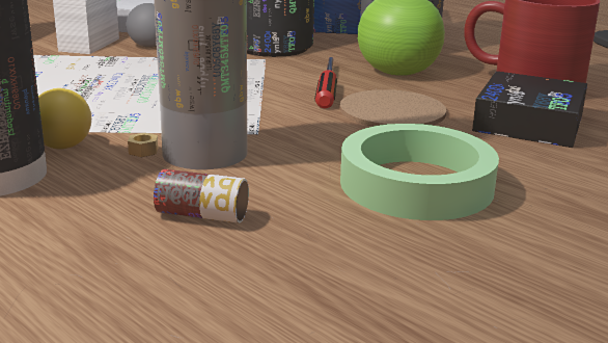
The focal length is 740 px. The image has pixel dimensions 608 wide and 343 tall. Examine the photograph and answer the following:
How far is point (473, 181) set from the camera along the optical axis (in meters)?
0.442

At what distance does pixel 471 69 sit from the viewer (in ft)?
2.439

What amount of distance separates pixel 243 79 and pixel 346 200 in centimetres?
10.9

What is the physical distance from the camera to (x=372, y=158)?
1.677 ft

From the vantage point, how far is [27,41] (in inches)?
17.73

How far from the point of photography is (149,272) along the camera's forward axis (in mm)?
385

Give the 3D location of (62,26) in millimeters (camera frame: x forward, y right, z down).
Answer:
(754, -244, -147)

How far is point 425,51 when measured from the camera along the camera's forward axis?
0.680 m

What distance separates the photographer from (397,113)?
1.981 feet

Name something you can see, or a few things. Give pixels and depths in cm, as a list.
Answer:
- block [86, 20]: 74.6 cm
- coaster [392, 108]: 61.5 cm
- box [530, 108]: 55.6 cm

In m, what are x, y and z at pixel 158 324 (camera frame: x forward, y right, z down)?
(0.345, -0.067, 0.070)

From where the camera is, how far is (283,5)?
0.741 meters
